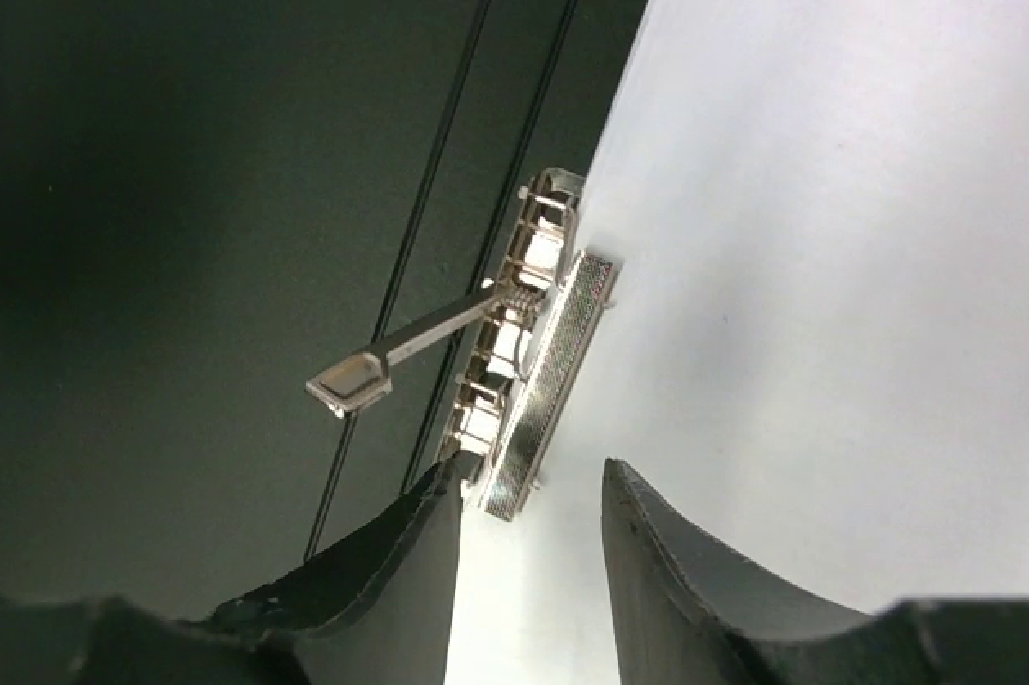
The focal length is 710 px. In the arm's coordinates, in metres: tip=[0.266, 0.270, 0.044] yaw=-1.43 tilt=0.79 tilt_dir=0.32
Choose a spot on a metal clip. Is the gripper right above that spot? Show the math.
Metal clip: pixel (530, 368)
Going straight down, the gripper lands at: (556, 446)
Error right in the image ≈ -0.006 m
Error up in the image ≈ 0.020 m
Image right, in the arm's axes = (cos(yaw), sin(yaw)) = (cos(-1.43), sin(-1.43)) = (0.140, -0.990)
Image up, in the arm's axes = (-sin(yaw), cos(yaw)) = (0.990, 0.140)
Move = error right × image right + error up × image up = -0.006 × (0.140, -0.990) + 0.020 × (0.990, 0.140) = (0.019, 0.009) m
Goal = tip + move = (0.266, 0.270) + (0.019, 0.009) = (0.285, 0.279) m
Distance to move = √(0.019² + 0.009²) = 0.021 m
Lined up (within 0.02 m)? 0.021 ≥ 0.02, so no
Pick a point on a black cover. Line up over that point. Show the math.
Black cover: pixel (143, 246)
Going straight down, the gripper lands at: (556, 446)
Error right in the image ≈ -0.117 m
Error up in the image ≈ 0.054 m
Image right, in the arm's axes = (cos(yaw), sin(yaw)) = (cos(-1.43), sin(-1.43)) = (0.140, -0.990)
Image up, in the arm's axes = (-sin(yaw), cos(yaw)) = (0.990, 0.140)
Move = error right × image right + error up × image up = -0.117 × (0.140, -0.990) + 0.054 × (0.990, 0.140) = (0.037, 0.123) m
Goal = tip + move = (0.266, 0.270) + (0.037, 0.123) = (0.303, 0.393) m
Distance to move = √(0.037² + 0.123²) = 0.128 m
Lined up before moving (within 0.02 m)? 0.128 ≥ 0.02, so no
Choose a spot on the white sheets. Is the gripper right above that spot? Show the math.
White sheets: pixel (912, 295)
Going straight down, the gripper lands at: (556, 446)
Error right in the image ≈ 0.084 m
Error up in the image ≈ 0.039 m
Image right, in the arm's axes = (cos(yaw), sin(yaw)) = (cos(-1.43), sin(-1.43)) = (0.140, -0.990)
Image up, in the arm's axes = (-sin(yaw), cos(yaw)) = (0.990, 0.140)
Move = error right × image right + error up × image up = 0.084 × (0.140, -0.990) + 0.039 × (0.990, 0.140) = (0.050, -0.078) m
Goal = tip + move = (0.266, 0.270) + (0.050, -0.078) = (0.316, 0.192) m
Distance to move = √(0.050² + (-0.078)²) = 0.093 m
Lined up (within 0.02 m)? 0.093 ≥ 0.02, so no
